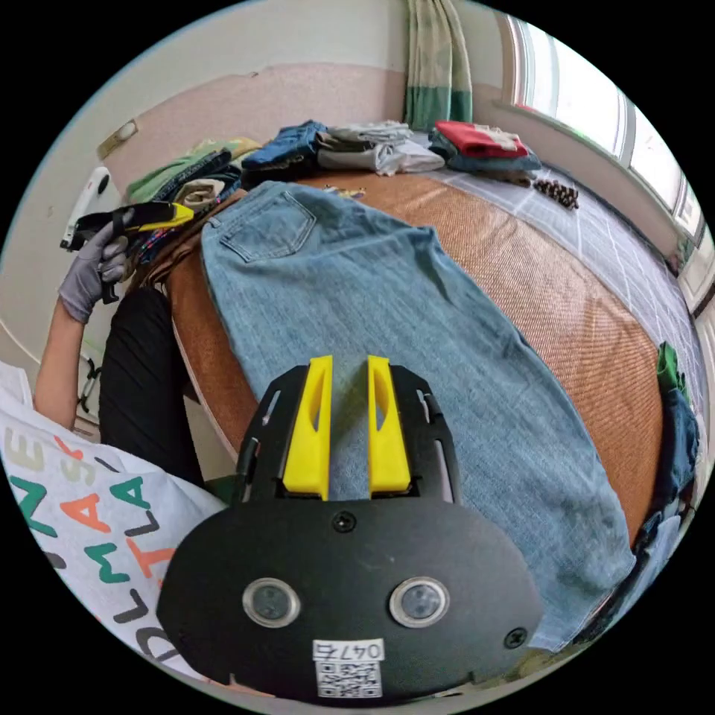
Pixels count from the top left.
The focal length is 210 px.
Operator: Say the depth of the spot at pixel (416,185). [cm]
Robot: about 54.0 cm
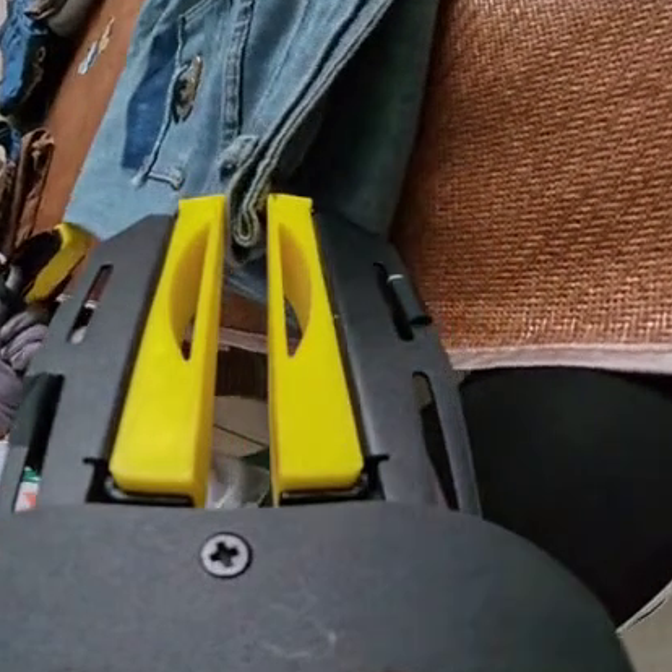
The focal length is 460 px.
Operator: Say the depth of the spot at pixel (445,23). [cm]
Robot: about 28.4 cm
